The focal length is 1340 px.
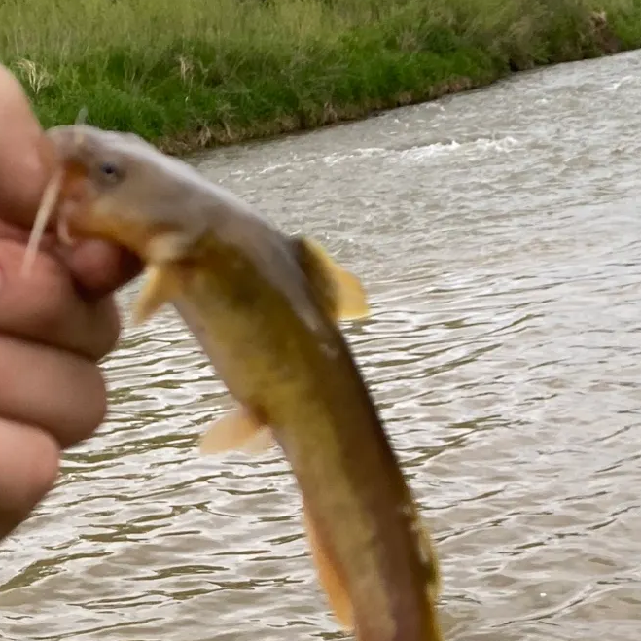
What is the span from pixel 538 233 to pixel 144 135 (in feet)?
36.6

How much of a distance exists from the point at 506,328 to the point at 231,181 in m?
9.14

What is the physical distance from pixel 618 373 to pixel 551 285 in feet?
7.63

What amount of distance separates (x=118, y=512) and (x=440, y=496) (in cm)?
136

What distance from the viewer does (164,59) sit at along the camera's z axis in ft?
75.8

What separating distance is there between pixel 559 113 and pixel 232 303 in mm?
21262

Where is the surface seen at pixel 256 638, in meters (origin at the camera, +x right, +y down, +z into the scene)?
(-0.20, 1.03, 4.33)

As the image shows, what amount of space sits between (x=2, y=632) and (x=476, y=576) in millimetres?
1618

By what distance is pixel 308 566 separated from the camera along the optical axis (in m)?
4.79

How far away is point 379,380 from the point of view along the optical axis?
7.19 metres

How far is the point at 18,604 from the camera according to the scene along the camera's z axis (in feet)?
15.9

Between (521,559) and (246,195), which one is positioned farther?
(246,195)

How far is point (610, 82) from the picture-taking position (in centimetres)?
2866

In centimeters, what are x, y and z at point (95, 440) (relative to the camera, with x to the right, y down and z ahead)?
(-112, 60, 682)

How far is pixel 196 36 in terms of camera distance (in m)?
23.9

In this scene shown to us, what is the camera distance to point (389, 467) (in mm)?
1338

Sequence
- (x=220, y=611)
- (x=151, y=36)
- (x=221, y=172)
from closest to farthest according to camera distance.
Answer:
(x=220, y=611) < (x=221, y=172) < (x=151, y=36)

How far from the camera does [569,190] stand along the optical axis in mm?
13358

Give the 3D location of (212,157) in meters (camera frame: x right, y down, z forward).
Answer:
(-1.62, -2.48, 20.58)

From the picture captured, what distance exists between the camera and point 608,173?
14225 mm

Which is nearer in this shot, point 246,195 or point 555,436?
point 555,436

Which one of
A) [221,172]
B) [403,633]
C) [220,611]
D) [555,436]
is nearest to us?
[403,633]

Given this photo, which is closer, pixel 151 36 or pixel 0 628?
pixel 0 628
